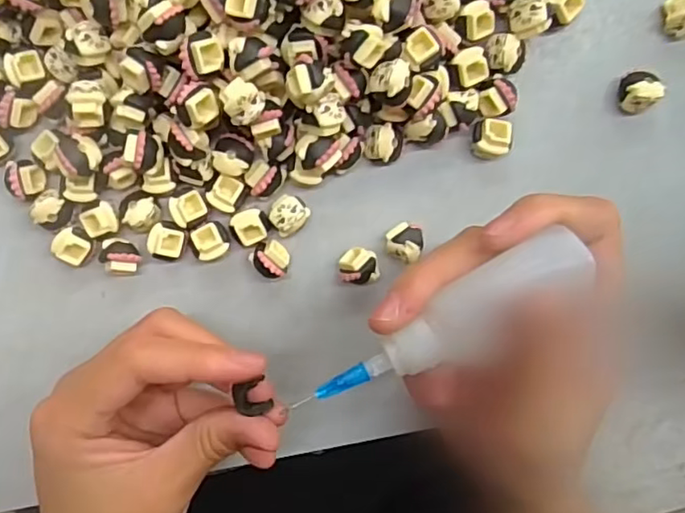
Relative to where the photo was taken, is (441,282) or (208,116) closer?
(441,282)

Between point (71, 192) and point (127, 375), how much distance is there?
0.088 metres

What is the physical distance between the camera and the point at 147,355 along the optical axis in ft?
0.618

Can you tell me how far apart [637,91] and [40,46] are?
0.241m

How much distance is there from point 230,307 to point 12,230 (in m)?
0.098

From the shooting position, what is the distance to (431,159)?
0.263m

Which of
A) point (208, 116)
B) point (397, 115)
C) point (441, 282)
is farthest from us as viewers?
point (397, 115)

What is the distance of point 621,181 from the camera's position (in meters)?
0.280

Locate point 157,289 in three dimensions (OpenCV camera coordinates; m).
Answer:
(-0.081, 0.014, 0.253)

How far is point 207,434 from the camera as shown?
0.670 feet

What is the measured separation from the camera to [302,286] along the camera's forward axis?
264 millimetres

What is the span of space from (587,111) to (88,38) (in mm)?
208

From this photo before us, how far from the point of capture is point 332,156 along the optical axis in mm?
232

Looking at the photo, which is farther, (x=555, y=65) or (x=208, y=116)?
(x=555, y=65)

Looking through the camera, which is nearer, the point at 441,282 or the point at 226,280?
the point at 441,282

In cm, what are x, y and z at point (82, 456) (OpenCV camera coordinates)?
(-9.0, 6.9, 19.8)

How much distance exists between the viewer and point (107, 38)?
219mm

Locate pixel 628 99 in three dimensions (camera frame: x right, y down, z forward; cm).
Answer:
(11.8, -6.5, 26.2)

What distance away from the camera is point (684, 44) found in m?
0.268

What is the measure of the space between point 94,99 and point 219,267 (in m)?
0.085

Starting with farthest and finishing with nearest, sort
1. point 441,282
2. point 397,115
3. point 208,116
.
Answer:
1. point 397,115
2. point 208,116
3. point 441,282

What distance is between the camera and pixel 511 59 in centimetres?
24.8

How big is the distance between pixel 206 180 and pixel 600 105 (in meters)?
0.174
